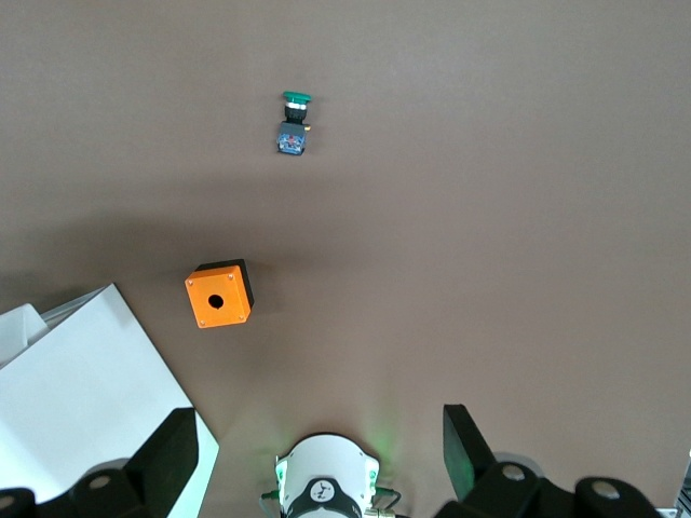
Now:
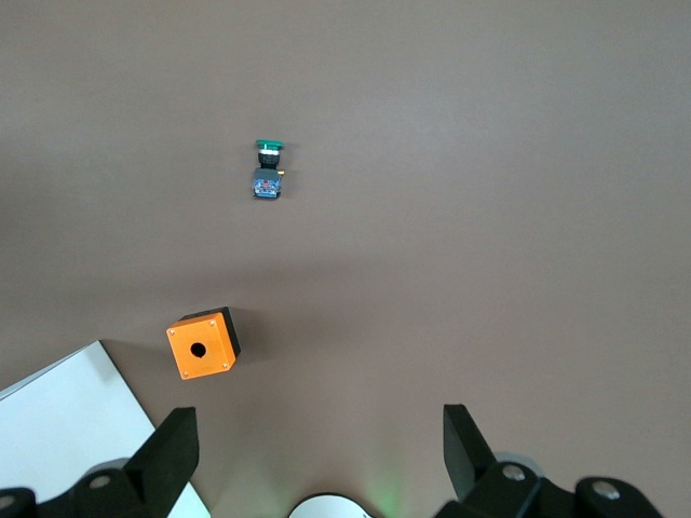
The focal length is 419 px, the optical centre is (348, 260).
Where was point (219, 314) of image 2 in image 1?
[237, 267]
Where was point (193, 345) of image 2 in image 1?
[211, 297]
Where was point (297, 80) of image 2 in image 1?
[331, 27]
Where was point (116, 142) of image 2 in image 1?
[132, 80]
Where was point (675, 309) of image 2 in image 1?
[672, 291]
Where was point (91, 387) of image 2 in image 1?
[110, 330]
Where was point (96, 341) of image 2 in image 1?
[111, 284]
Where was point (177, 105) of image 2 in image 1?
[200, 44]
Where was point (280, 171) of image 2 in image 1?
[306, 126]
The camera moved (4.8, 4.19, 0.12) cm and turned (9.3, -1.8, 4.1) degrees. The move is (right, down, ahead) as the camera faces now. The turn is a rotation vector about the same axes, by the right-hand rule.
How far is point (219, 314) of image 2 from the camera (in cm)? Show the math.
Same point in image 1: (237, 267)
Lens distortion: small
With the camera's turn undone = (237, 267) rotated by (-9.3, 1.8, -4.1) degrees = (252, 343)
Disparity in x = 252 - 219 = 33 px
Pixels from centre = 252 - 348 = -96 px
Depth = (focal length × move right - pixels from centre × move ahead) / disparity = (419 × 4.8 - (-96) × 0.12) / 33 = (2011.2 - (-11.52)) / 33 = 2022.72 / 33 = 61.3 cm
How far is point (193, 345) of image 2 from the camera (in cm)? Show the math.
Same point in image 1: (211, 297)
Lens distortion: small
With the camera's turn undone = (211, 297) rotated by (-9.3, 1.8, -4.1) degrees = (227, 376)
Disparity in x = 227 - 193 = 34 px
Pixels from centre = 227 - 348 = -121 px
Depth = (focal length × move right - pixels from centre × move ahead) / disparity = (419 × 4.8 - (-121) × 0.12) / 34 = (2011.2 - (-14.52)) / 34 = 2025.72 / 34 = 59.6 cm
